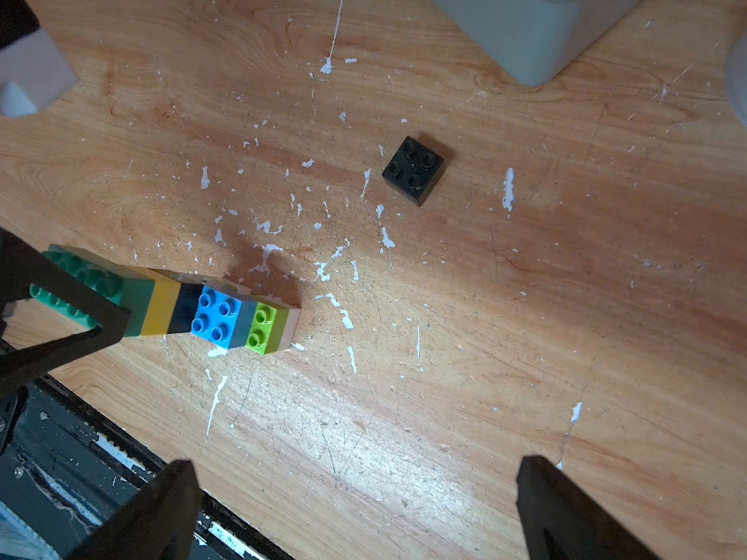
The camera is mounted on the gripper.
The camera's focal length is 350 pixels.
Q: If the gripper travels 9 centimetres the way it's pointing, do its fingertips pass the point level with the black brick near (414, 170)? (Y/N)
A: N
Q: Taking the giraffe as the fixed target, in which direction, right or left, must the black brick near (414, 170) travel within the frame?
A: left
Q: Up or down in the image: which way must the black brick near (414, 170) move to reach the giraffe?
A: down
